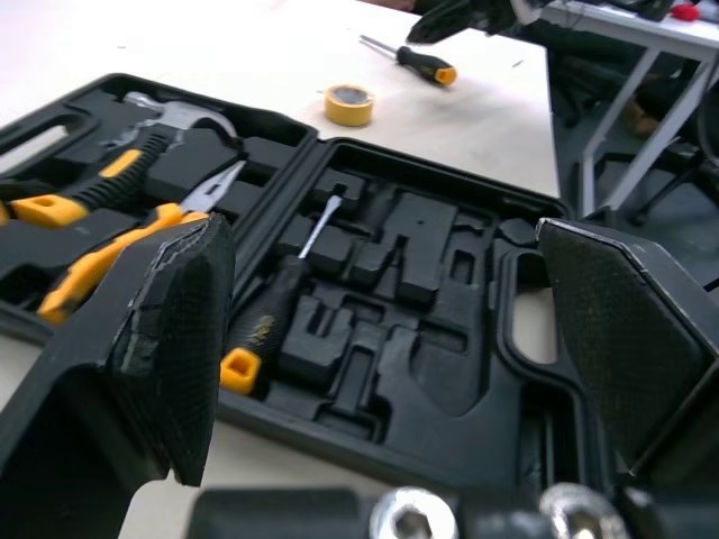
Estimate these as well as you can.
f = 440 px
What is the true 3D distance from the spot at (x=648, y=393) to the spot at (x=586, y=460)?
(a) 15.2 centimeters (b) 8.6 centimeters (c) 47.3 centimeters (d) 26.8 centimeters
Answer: a
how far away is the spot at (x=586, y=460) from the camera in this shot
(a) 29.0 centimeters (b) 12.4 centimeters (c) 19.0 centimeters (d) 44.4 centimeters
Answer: c
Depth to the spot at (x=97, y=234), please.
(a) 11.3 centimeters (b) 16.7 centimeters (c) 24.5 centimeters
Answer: c
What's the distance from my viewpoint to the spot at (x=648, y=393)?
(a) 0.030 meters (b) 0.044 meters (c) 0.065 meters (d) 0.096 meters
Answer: c
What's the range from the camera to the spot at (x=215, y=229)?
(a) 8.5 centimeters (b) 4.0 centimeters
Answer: a
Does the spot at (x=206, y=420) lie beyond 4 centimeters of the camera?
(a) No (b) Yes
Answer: b
